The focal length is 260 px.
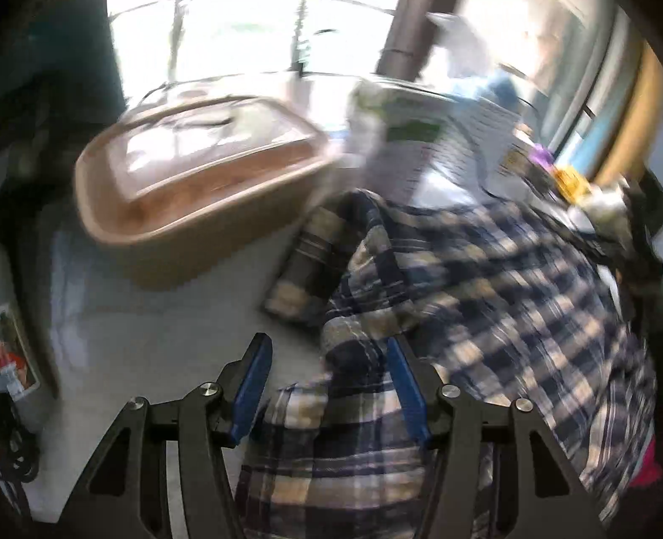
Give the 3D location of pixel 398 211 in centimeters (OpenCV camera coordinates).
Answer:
(5.1, -4.5, 19.2)

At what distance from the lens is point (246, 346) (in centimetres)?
12.7

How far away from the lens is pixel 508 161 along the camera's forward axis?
0.988 feet

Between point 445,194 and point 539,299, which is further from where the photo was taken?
point 445,194

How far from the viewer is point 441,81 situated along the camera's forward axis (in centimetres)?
22.1

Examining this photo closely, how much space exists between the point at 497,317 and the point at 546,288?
83mm

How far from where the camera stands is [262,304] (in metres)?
0.14

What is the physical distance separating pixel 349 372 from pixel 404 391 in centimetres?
3.9

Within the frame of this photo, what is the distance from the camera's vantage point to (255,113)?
0.16m

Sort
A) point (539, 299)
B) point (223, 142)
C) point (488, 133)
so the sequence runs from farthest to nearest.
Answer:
point (488, 133), point (539, 299), point (223, 142)

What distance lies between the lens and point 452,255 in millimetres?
180

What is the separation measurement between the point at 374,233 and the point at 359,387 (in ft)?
0.29

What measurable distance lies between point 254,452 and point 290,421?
0.02 meters

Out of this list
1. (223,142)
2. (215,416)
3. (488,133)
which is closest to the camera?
(215,416)

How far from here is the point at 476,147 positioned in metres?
0.25

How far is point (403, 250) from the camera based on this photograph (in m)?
0.17

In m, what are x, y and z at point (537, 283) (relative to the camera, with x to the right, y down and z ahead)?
(0.183, 0.012, 0.176)

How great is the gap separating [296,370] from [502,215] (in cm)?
25.2

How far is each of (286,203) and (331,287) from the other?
5.8cm

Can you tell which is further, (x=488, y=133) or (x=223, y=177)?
(x=488, y=133)

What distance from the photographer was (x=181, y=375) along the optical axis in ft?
0.35

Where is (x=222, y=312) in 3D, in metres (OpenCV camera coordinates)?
(-0.061, 0.024, 0.135)
